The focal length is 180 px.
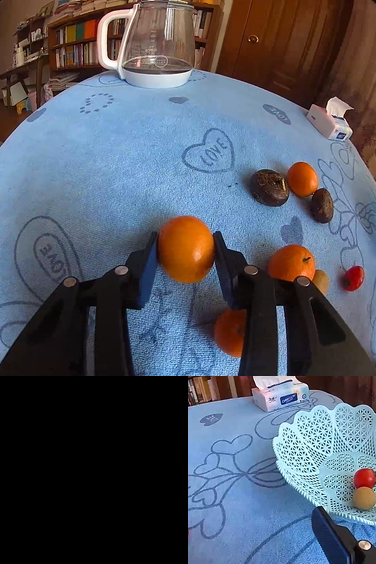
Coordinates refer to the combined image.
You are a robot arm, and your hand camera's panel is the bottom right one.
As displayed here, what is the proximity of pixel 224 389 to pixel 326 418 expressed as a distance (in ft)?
3.921

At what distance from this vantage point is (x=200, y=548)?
159 mm

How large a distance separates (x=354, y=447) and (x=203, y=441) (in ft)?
0.908

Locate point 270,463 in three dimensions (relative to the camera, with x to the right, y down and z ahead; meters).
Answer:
(-0.016, -0.009, 0.261)

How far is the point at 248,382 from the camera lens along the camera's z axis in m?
1.302

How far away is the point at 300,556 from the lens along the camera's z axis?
0.152 meters

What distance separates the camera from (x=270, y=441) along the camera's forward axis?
1.005 feet

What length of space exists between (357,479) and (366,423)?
0.121 metres

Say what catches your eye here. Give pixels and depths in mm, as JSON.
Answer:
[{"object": "light-blue lattice basket", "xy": [308, 445], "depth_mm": 254}, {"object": "tissue box", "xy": [280, 396], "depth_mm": 402}, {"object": "red tomato", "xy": [364, 478], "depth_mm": 187}, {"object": "tan fruit", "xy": [364, 498], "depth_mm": 170}]

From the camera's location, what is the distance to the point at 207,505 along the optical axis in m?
0.205

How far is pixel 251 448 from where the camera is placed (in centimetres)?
29.4

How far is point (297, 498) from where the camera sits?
209 mm

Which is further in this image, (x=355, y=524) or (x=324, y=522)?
(x=355, y=524)

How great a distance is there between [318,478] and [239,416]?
0.272 metres

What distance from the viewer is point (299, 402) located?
43.5cm

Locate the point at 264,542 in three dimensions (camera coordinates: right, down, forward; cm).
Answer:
(-1.5, 7.1, 16.6)

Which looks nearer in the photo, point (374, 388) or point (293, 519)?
point (293, 519)

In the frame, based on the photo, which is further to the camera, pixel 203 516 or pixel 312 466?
pixel 312 466
